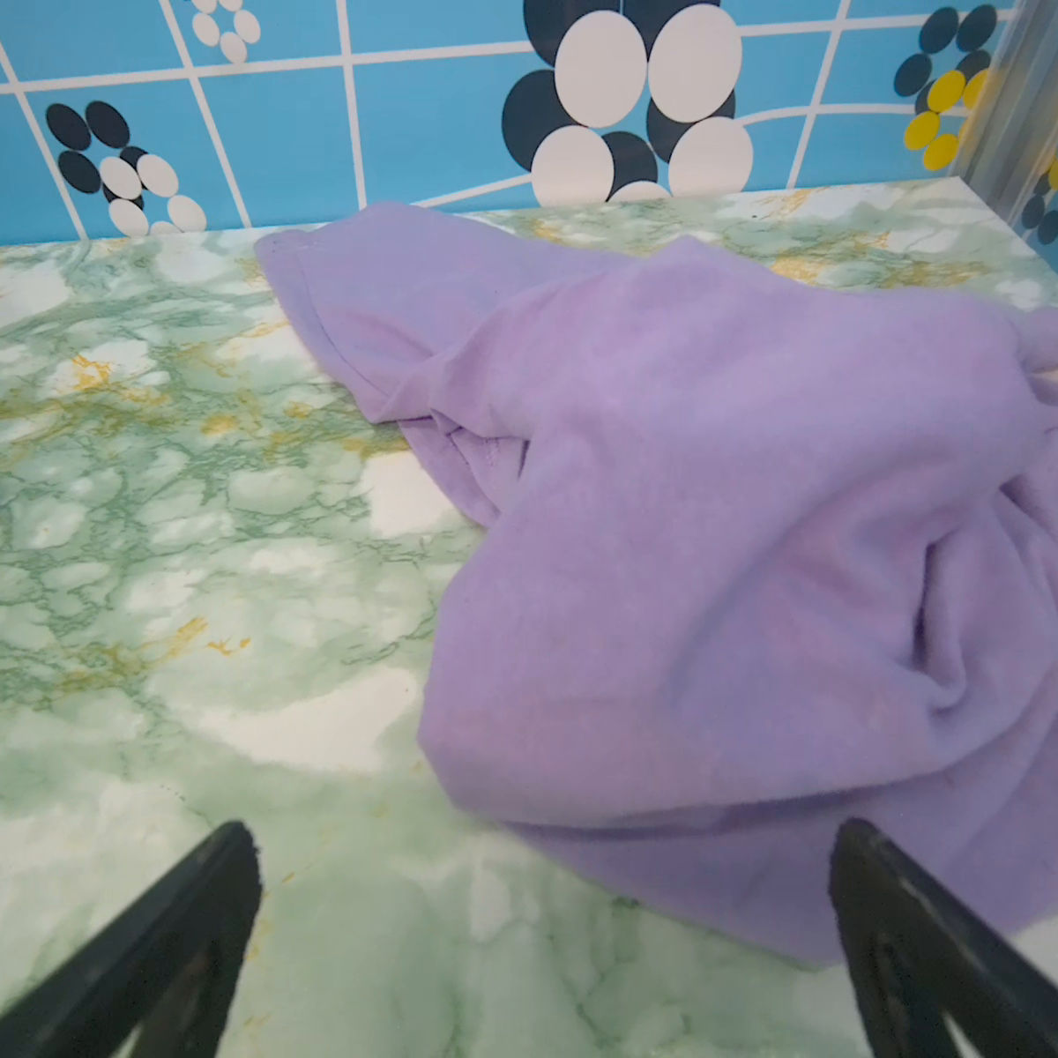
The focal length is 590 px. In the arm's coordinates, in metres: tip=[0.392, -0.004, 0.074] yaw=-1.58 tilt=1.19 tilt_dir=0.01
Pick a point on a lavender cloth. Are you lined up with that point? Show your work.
Lavender cloth: at (790, 604)
Where the gripper would land, going straight down: (543, 924)
Error right in the picture ≈ 0.050 m
Error up in the picture ≈ 0.038 m
Picture right, in the arm's axes = (cos(yaw), sin(yaw)) = (cos(-1.58), sin(-1.58)) = (-0.009, -1.000)
Picture up, in the arm's axes = (-sin(yaw), cos(yaw)) = (1.000, -0.009)
Move = error right × picture right + error up × picture up = 0.050 × (-0.009, -1.000) + 0.038 × (1.000, -0.009) = (0.038, -0.050) m
Target = tip + move = (0.392, -0.004) + (0.038, -0.050) = (0.430, -0.054) m
Length of the move = √(0.038² + (-0.050)²) = 0.063 m
Lined up (within 0.02 m)? 0.063 ≥ 0.02, so no
